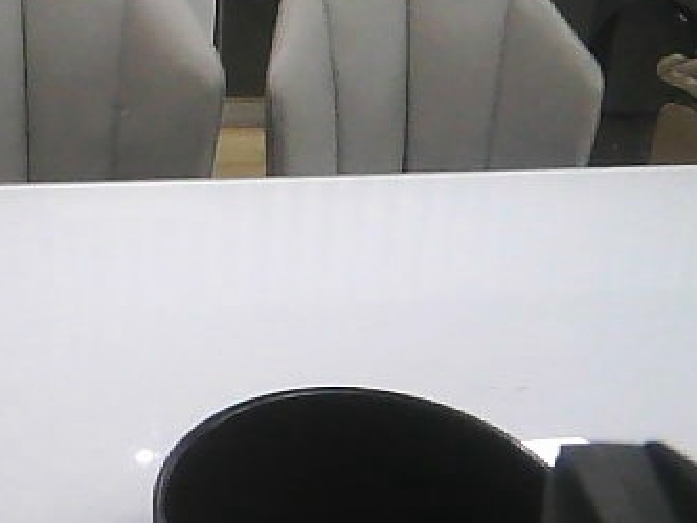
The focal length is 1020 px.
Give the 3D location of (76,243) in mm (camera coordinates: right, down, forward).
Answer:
(-215, -14, 796)

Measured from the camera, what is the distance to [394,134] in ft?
4.806

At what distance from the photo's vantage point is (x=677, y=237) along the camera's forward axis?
0.924 m

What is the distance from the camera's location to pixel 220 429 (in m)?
0.450

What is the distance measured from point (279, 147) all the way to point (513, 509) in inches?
36.45

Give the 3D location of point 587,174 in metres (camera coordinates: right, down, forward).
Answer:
(0.238, -0.087, 1.058)

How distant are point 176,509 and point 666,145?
167.6 cm

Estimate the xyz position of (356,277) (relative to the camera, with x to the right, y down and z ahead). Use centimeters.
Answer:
(0.6, 1.2, 79.2)

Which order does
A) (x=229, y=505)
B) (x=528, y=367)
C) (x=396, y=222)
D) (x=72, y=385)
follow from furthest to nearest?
(x=396, y=222) > (x=528, y=367) > (x=72, y=385) > (x=229, y=505)

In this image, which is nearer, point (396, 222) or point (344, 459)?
point (344, 459)

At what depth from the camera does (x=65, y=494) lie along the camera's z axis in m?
0.518

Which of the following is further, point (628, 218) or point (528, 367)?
point (628, 218)

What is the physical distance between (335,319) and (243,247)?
0.130 m

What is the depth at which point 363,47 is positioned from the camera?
1410 mm

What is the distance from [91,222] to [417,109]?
2.382 feet

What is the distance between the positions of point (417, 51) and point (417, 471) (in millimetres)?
1055

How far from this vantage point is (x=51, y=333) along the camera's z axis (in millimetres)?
667

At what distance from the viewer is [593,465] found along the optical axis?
0.102 m

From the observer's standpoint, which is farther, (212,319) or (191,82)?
(191,82)

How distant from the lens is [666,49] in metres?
2.190

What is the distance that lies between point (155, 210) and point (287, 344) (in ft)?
0.797

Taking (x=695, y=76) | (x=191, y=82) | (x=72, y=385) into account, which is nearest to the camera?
(x=72, y=385)

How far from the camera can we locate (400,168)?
1.484 meters
